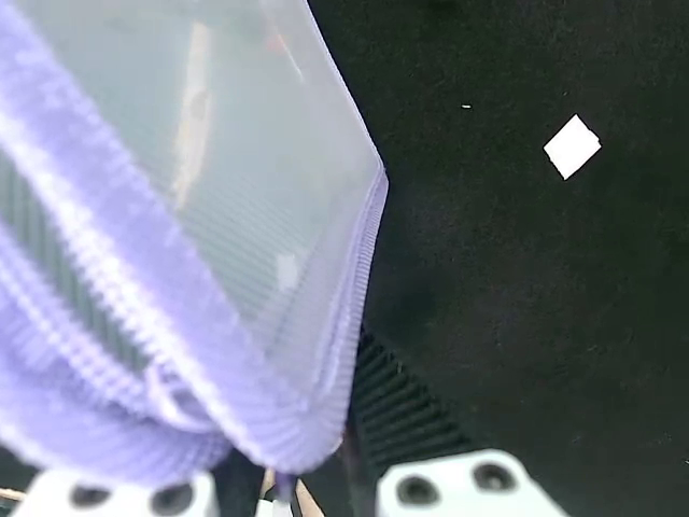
Input: distance camera the small white scrap at (571, 145)
A rough figure will do.
Output: That's 25 cm.
Input: how wide is the small white scrap at (571, 145), more than 1.1 cm? Yes or no?
Output: Yes.
